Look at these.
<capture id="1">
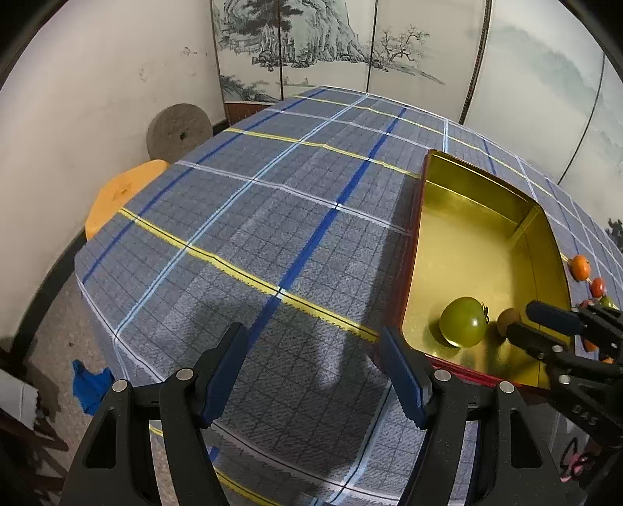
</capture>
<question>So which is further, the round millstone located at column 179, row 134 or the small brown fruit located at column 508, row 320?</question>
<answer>The round millstone is the more distant one.</answer>
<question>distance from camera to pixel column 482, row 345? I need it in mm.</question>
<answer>Depth: 150 millimeters.</answer>
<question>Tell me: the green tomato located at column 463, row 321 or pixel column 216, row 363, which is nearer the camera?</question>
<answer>Should be pixel column 216, row 363.</answer>
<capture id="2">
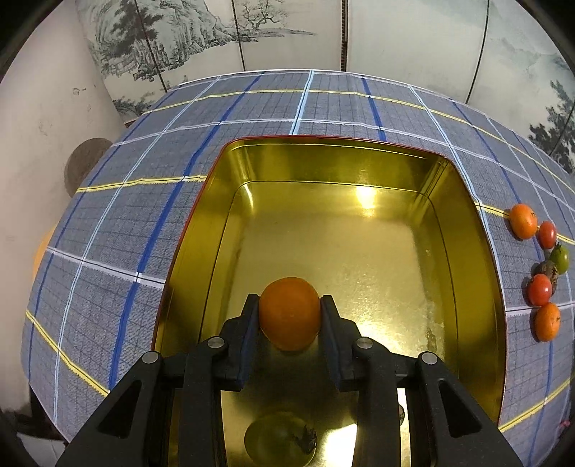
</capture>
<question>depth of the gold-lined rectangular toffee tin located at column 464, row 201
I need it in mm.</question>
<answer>The camera is 113 millimeters from the gold-lined rectangular toffee tin located at column 464, row 201.</answer>
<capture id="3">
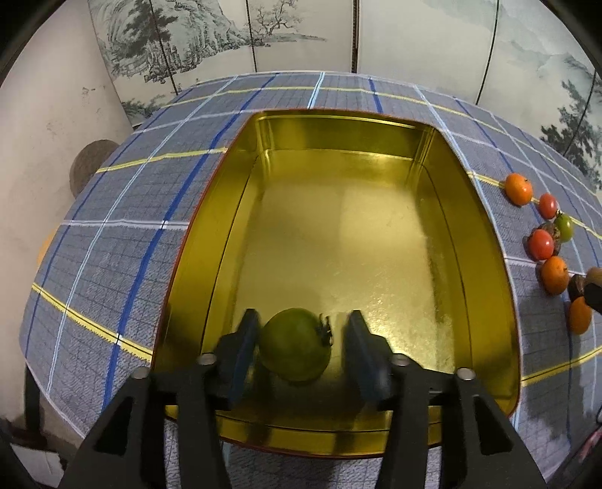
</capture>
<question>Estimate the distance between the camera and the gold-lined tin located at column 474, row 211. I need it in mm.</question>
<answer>Estimated at 122 millimeters.</answer>
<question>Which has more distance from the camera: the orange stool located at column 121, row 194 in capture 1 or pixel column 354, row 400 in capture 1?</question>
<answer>That's the orange stool located at column 121, row 194 in capture 1.</answer>
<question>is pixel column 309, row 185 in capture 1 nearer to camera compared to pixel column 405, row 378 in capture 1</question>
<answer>No</answer>
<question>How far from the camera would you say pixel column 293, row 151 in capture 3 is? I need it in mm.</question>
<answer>I'd say 214 millimeters.</answer>
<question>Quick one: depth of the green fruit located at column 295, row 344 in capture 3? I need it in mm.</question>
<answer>Roughly 99 millimeters from the viewpoint.</answer>
